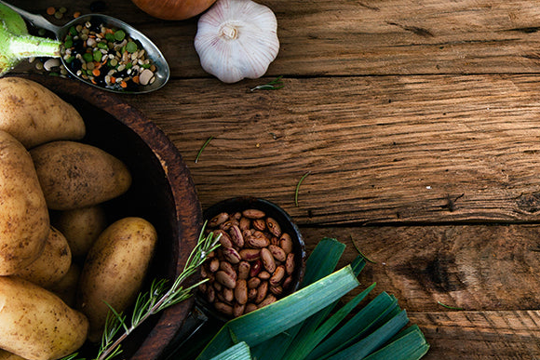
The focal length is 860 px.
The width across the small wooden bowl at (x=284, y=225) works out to 3.0 in.
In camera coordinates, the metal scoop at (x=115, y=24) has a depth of 24.7 in.
